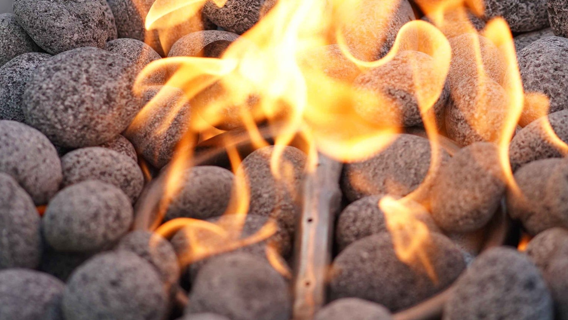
What's the porous pebble at 394,273's width (mm)? Reply in plain English. A grasp on the porous pebble at 394,273 requires a jaw opening of about 42 millimeters.
So how long's the porous pebble at 394,273 (mm)? Reply in plain English. The span of the porous pebble at 394,273 along its longest direction is 70 millimeters.
Camera distance of the porous pebble at 394,273 (mm)? Reply in plain English. The range from the camera to the porous pebble at 394,273 is 699 millimeters.
